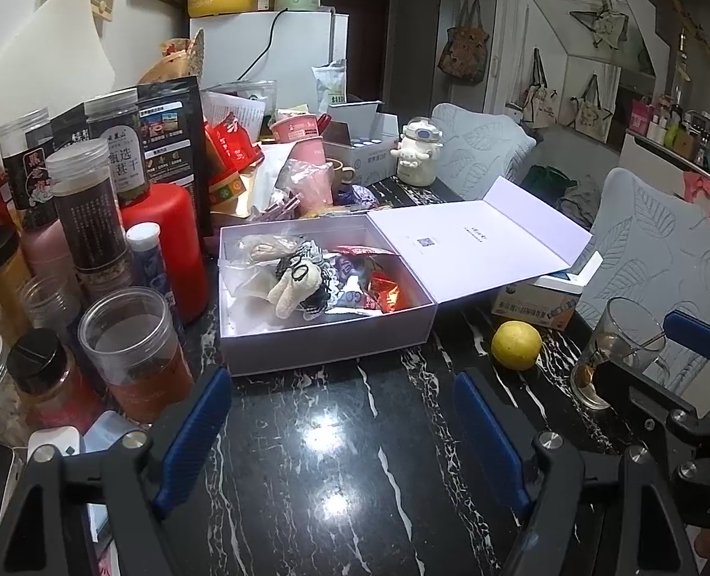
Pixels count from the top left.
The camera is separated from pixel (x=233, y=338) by thirty centimetres.
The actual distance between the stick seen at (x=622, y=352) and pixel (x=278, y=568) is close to thirty-six centimetres.
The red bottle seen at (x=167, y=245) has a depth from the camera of thirty-one centimetres.
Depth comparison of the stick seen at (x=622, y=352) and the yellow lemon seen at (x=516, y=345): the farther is the yellow lemon.
